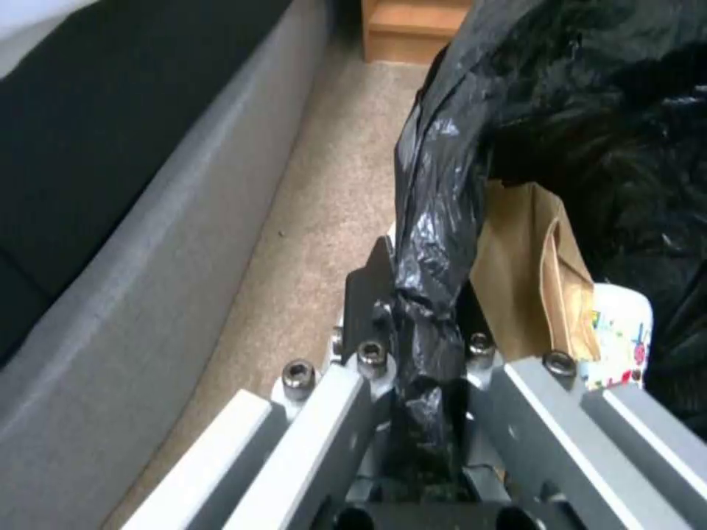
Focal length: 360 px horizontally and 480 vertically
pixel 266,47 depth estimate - 52.0 cm
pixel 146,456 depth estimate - 39.2 cm
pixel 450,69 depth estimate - 11.6 cm
